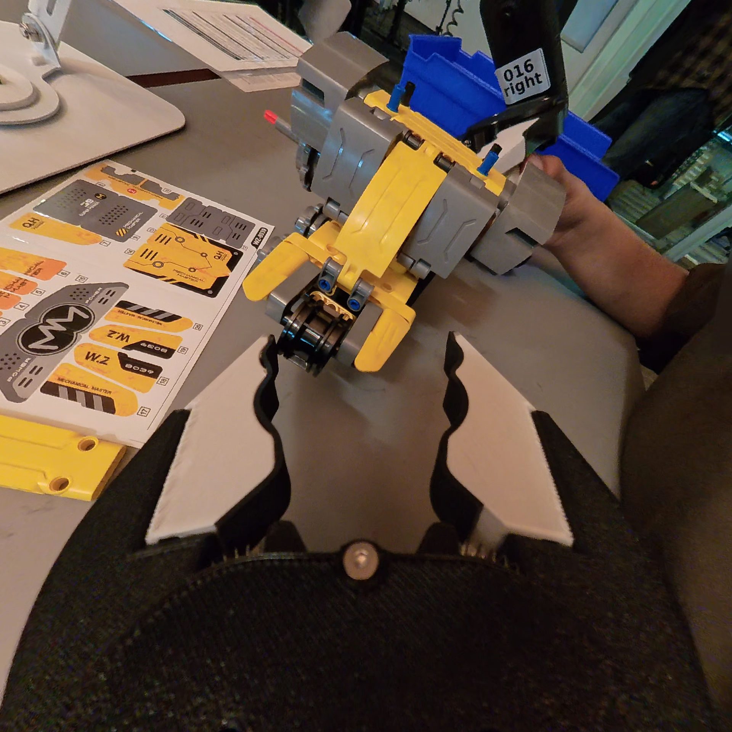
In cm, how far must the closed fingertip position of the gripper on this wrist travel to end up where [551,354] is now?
23.0

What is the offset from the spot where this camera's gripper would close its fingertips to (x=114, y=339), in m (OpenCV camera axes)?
(-0.133, 0.000, 0.010)

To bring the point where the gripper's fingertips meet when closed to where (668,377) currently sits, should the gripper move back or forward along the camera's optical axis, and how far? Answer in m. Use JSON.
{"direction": "forward", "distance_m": 0.119}

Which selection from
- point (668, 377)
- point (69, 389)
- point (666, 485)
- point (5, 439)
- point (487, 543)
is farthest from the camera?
point (668, 377)

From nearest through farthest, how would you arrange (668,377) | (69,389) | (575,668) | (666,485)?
(575,668)
(69,389)
(666,485)
(668,377)

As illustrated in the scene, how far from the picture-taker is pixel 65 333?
0.15m

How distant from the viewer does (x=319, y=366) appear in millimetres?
137

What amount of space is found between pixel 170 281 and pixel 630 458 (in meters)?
0.36

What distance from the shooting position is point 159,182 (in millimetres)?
234

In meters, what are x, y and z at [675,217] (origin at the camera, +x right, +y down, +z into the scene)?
(3.075, -1.480, 3.052)

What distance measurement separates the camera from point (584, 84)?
14.194 ft

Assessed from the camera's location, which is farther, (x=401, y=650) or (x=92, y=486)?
(x=92, y=486)

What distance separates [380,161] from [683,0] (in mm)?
6164

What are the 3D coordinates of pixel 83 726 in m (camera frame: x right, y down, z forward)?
(-0.034, 0.043, 0.037)

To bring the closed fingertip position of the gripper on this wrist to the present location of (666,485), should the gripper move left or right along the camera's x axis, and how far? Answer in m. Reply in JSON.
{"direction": "right", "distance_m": 0.204}

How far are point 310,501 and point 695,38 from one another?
6.837 ft

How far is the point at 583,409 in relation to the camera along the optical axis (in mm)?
270

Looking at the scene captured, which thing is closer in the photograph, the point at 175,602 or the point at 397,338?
the point at 175,602

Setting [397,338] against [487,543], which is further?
[397,338]

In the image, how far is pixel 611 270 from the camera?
0.35m

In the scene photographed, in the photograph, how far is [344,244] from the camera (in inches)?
4.87

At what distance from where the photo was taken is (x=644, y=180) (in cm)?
272.4

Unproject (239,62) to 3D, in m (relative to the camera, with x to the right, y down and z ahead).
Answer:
(-0.160, -0.385, 0.389)

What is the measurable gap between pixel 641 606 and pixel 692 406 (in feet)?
0.89

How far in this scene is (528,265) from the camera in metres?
0.39

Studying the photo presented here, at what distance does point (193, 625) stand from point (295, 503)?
11.2cm

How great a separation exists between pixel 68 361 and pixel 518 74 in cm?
37.8
